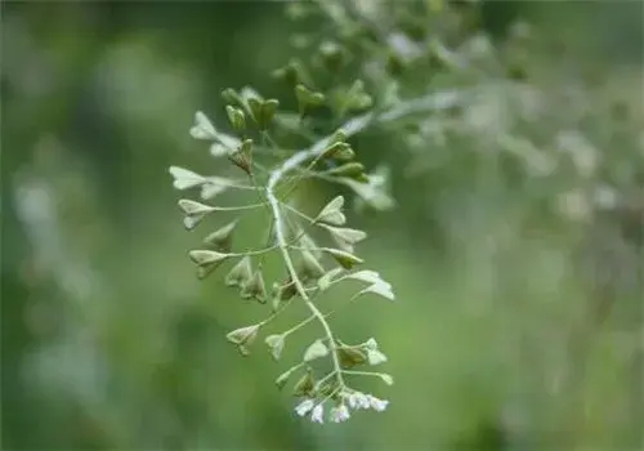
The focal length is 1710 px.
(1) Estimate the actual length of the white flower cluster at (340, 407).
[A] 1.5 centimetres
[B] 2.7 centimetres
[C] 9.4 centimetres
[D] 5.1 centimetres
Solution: A
